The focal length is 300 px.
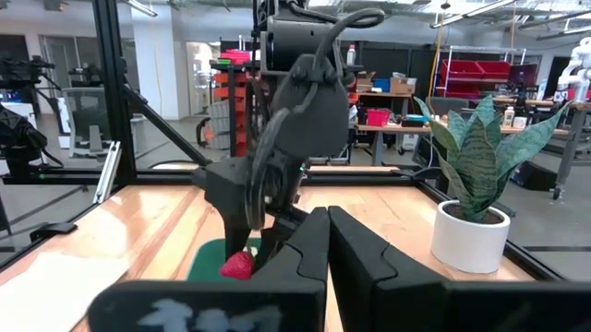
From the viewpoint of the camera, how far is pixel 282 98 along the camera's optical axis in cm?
22.5

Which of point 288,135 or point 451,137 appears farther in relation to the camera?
point 451,137

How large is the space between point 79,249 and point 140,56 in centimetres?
521.2

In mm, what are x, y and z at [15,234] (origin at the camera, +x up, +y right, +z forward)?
(-453, -1893, 1992)

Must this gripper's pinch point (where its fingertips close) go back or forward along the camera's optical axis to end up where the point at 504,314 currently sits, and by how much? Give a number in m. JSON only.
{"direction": "back", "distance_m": 0.074}

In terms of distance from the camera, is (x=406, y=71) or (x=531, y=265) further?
(x=406, y=71)

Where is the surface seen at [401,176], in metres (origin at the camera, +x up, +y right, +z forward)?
(-0.025, 0.272, 0.783)

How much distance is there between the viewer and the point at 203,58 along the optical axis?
4.924 m

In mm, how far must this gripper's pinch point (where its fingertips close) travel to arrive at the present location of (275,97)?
144

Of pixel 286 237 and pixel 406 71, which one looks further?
pixel 406 71

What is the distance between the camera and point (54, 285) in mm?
356

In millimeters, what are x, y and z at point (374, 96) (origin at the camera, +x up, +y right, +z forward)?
(851, 924, 3585)

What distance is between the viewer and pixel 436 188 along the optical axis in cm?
70.3

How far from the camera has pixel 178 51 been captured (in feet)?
15.844

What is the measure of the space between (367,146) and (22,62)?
149.63 inches

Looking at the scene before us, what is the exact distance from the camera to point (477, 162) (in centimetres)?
37.6

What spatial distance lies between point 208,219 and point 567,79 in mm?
3662

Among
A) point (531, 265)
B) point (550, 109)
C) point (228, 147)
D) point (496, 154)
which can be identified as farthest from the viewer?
point (550, 109)

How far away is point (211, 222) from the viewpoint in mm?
543

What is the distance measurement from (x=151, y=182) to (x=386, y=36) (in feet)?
15.888

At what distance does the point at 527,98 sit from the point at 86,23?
5700mm

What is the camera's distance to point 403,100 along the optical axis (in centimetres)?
359.2

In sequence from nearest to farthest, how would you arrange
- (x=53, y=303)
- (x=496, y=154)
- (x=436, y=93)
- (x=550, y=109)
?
(x=53, y=303) → (x=496, y=154) → (x=550, y=109) → (x=436, y=93)

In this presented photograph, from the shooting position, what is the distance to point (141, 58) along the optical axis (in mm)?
4784

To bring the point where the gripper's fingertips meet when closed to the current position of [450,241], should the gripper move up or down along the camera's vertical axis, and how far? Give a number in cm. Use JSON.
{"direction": "down", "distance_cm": 8.8}

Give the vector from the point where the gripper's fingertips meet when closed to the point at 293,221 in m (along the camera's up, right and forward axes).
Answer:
(-0.036, -0.015, 0.190)

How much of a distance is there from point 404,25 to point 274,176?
529.9cm
